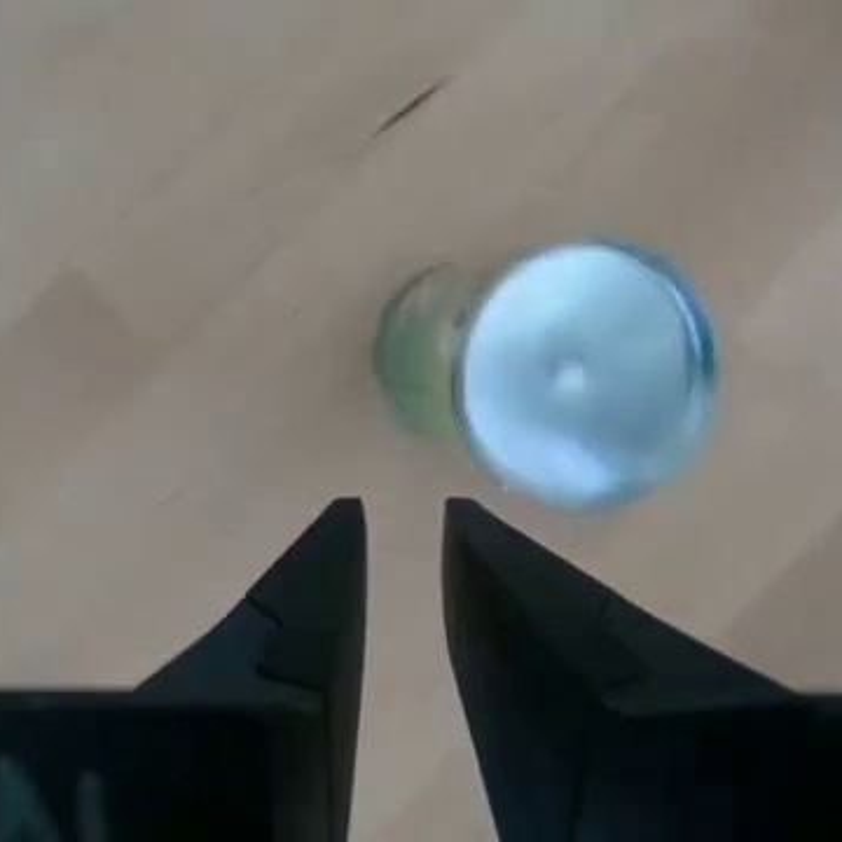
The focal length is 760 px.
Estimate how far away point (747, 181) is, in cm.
28.9
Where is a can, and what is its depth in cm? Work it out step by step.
Pixel: (541, 359)
Edge pixels: (527, 255), (571, 506)
Apparent size = √((571 - 527)² + (506 - 255)²) = 255 px
Physical size ≈ 6.4 cm
Depth = focal length · physical size / apparent size = 760 · 6.4 / 255 = 19.1 cm
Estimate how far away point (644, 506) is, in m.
0.301
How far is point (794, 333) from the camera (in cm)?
30.0
